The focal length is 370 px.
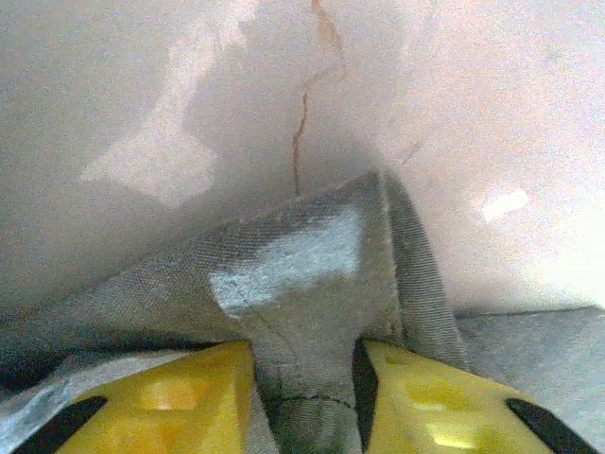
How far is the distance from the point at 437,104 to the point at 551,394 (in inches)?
2.97

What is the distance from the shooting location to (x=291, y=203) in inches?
3.07

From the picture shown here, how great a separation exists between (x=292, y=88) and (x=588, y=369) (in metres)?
0.10

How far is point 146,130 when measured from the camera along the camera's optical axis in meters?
0.08

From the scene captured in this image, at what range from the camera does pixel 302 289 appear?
3.29 inches

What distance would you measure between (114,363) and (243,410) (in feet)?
0.11

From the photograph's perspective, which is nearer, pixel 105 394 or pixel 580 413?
pixel 105 394

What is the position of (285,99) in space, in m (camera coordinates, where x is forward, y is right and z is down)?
(0.073, -0.003, -0.025)

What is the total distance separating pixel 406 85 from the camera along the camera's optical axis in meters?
0.07

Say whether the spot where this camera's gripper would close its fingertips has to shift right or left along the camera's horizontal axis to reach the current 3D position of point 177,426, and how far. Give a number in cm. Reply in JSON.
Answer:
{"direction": "left", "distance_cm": 2.1}

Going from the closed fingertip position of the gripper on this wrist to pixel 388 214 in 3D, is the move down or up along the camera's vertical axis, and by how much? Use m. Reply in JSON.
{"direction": "up", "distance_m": 0.036}

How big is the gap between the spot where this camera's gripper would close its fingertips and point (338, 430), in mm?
25

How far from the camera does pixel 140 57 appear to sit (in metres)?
0.07

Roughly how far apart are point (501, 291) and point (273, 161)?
6.2 cm

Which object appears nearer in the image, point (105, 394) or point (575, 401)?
point (105, 394)

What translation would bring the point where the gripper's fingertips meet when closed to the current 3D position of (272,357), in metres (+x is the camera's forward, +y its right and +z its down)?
(0.000, -0.008, -0.001)

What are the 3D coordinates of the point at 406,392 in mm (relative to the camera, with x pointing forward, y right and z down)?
(67, 19, 30)

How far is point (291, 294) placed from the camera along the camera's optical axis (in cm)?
8.4

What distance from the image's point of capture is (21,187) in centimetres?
8.3

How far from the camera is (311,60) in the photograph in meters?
0.07

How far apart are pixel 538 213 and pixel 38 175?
0.361ft

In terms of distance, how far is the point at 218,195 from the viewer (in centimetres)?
8.1

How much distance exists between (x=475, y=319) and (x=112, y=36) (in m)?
0.10

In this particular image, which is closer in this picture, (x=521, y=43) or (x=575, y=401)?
(x=521, y=43)

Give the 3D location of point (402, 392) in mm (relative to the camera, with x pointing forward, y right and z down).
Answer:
(66, 18, 30)
